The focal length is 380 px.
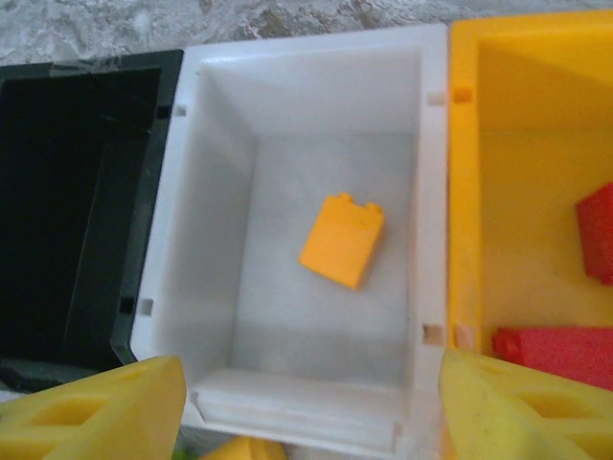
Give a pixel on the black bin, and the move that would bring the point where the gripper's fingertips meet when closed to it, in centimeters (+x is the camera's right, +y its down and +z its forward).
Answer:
[78, 192], offset (-15.4, -6.1, 15.3)

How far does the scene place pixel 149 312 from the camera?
15.1 cm

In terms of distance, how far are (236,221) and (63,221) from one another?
0.12 metres

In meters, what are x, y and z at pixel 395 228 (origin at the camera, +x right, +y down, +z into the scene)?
(0.050, -0.001, 0.213)

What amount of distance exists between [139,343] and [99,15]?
30.1cm

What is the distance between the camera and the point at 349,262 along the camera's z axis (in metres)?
0.18

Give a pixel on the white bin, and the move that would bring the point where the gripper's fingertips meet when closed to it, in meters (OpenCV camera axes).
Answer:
(221,220), offset (-0.047, -0.040, 0.105)

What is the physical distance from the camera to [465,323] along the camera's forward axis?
12.2cm

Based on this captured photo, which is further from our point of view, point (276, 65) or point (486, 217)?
point (486, 217)

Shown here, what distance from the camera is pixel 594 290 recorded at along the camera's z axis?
7.14 inches

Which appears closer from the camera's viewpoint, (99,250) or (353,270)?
(353,270)

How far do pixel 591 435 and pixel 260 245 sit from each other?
7.38 inches

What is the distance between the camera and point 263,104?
201 millimetres

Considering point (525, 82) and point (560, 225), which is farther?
point (560, 225)

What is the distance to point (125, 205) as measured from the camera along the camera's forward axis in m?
0.26

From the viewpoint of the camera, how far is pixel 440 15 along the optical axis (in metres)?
0.24

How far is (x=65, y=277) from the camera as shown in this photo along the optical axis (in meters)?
0.24

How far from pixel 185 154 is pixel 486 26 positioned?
13.4cm

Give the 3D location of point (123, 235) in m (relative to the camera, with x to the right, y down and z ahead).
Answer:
(-0.126, 0.003, 0.253)

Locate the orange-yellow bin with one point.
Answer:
(517, 86)
